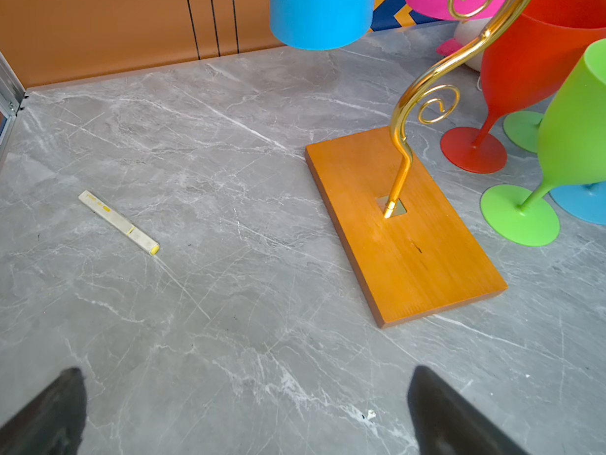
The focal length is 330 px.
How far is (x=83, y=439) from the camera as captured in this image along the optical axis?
10.45 inches

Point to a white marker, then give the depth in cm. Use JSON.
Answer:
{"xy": [120, 223], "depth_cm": 35.7}

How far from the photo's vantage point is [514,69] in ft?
1.102

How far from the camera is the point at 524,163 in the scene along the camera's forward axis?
0.447 metres

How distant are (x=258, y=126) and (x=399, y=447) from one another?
365 mm

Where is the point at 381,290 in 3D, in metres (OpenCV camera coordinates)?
(0.069, 0.053, 0.329)

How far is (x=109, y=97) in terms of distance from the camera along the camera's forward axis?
476mm

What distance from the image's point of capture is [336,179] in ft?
1.281

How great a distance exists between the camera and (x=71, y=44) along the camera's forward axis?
479 mm

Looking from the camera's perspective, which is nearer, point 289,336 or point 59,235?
point 289,336

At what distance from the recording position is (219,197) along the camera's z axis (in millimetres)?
394

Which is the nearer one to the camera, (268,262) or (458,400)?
(458,400)

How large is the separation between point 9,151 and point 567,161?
647 mm

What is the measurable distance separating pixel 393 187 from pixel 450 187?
0.349ft

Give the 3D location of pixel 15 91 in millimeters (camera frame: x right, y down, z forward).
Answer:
(-503, -222, 491)

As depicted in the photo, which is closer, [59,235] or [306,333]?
[306,333]

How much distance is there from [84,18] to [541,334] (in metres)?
0.692

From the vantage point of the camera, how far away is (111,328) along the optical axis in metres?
0.309
